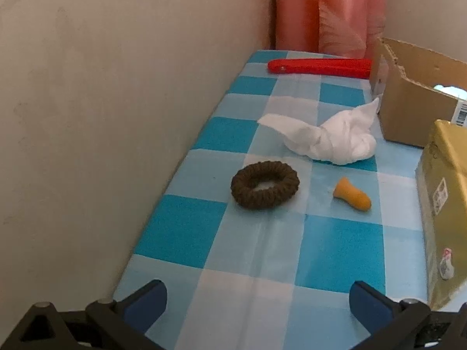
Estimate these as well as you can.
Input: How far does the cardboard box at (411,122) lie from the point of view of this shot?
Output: I'd estimate 0.227 metres.
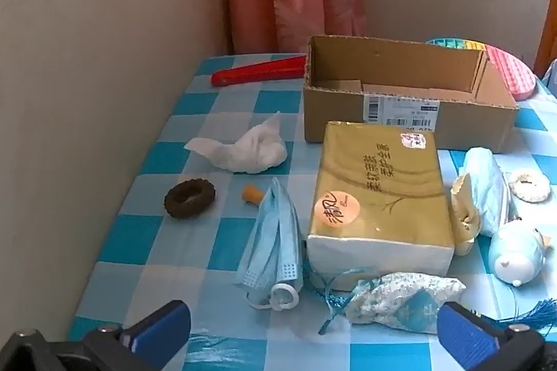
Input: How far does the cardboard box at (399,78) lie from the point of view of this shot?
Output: I'd estimate 0.458 metres.
